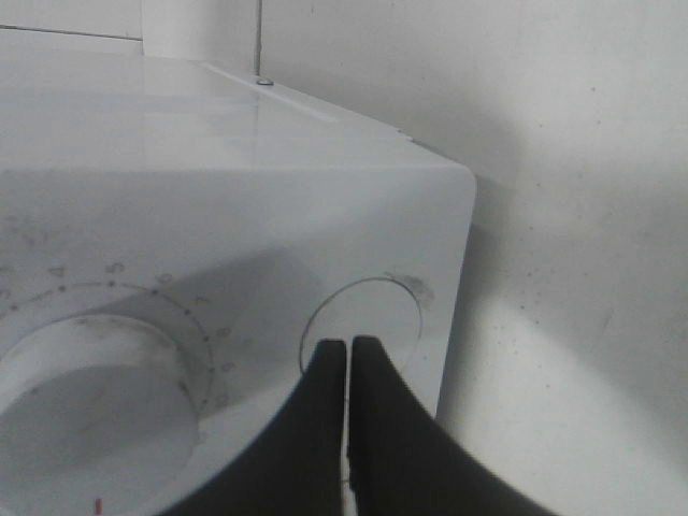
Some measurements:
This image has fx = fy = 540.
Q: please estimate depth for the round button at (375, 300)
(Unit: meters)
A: 0.136 m.
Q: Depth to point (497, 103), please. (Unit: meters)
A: 0.153 m.
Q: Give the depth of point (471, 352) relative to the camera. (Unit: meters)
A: 0.169 m.
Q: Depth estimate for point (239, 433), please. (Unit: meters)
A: 0.132 m.
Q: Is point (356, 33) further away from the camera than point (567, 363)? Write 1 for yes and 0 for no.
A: 1
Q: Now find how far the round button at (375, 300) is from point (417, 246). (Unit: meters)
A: 0.017 m.
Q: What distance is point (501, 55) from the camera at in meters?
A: 0.150 m.
